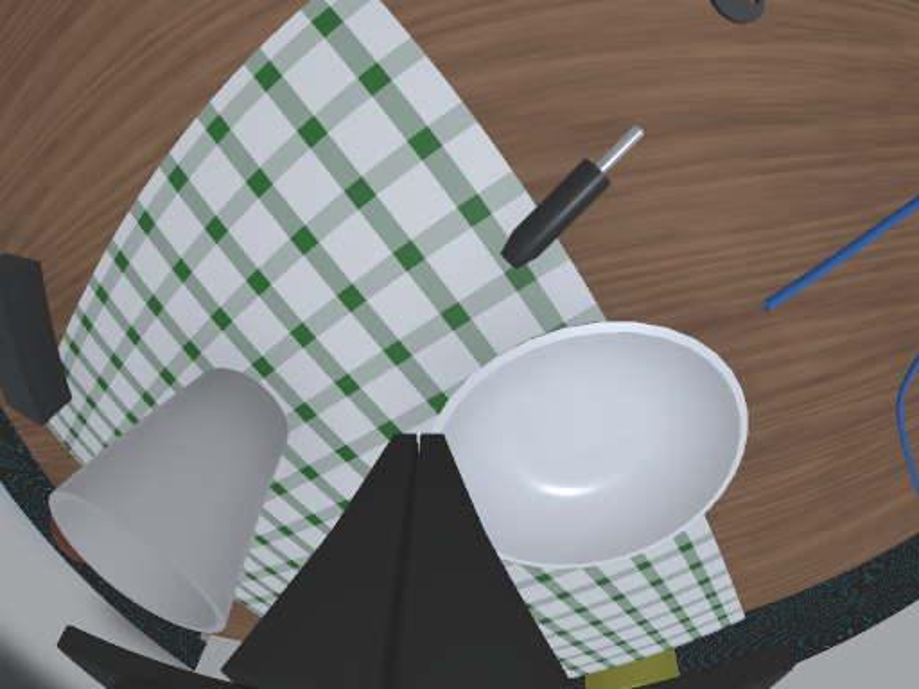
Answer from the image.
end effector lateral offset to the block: 8.2 inches left.
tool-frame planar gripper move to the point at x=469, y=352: 0.6 inches right and 0.3 inches up.
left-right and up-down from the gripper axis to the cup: 2.7 inches left and 0.3 inches down.
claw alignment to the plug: 1.6 inches right and 2.4 inches up.
